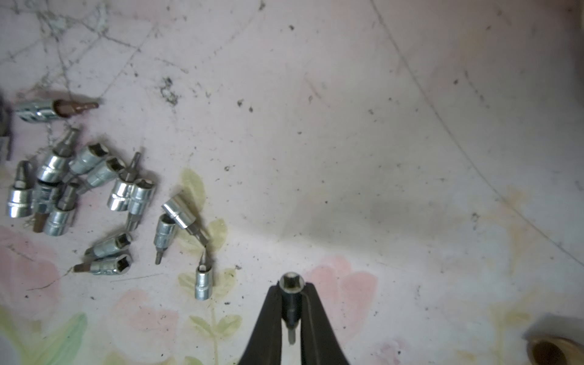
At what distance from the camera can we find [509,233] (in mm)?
115

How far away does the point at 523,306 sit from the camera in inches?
4.92

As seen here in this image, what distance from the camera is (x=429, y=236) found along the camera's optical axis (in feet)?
0.39

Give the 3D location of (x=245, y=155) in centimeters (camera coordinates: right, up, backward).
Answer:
(-2.5, 1.2, -11.4)

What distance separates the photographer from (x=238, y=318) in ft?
0.47

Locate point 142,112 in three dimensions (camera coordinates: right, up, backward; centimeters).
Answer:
(-8.1, 3.4, -11.3)

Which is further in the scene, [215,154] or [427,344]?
[427,344]

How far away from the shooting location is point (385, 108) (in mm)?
103

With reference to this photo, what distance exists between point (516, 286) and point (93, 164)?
0.834 ft

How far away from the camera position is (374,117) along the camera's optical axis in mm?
105

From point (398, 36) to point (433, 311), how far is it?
151 mm

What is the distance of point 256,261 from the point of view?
0.13 metres

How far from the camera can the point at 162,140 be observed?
0.380 ft

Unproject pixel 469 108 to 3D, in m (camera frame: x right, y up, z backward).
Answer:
(0.089, 0.032, -0.101)

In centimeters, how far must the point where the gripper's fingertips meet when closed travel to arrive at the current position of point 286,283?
1.1

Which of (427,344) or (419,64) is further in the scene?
(427,344)

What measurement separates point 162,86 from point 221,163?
4.8 centimetres

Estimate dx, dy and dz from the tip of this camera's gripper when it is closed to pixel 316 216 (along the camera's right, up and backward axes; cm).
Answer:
(1.6, 3.0, -2.5)

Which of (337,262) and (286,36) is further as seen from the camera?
(337,262)

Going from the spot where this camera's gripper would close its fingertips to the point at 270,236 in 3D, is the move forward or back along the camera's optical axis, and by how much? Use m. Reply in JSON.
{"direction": "forward", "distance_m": 0.030}

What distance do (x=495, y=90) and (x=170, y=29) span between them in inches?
6.36

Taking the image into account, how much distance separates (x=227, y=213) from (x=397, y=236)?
10.2 centimetres

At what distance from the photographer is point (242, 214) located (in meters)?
0.12

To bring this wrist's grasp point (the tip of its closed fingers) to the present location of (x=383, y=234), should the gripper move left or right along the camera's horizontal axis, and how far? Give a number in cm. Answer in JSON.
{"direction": "right", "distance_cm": 5.5}

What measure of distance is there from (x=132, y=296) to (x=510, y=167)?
0.24 meters
